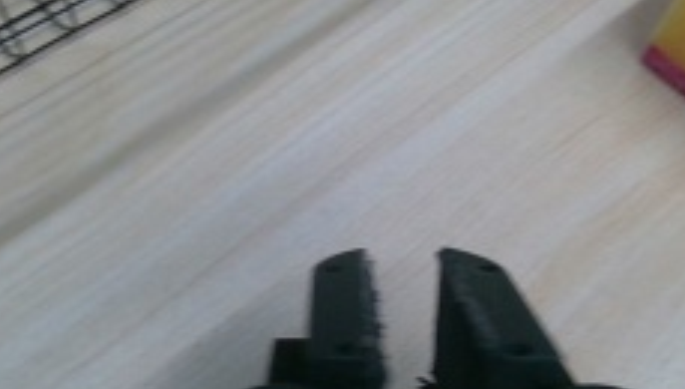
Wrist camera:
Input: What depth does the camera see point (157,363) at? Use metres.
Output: 0.125 m.
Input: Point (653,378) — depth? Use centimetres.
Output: 13.0 cm.
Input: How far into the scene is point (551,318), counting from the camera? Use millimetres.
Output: 135 mm.
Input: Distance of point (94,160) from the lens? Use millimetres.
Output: 146 mm.
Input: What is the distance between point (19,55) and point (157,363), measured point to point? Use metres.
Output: 0.084 m.
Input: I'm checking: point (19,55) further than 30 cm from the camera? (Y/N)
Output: N.
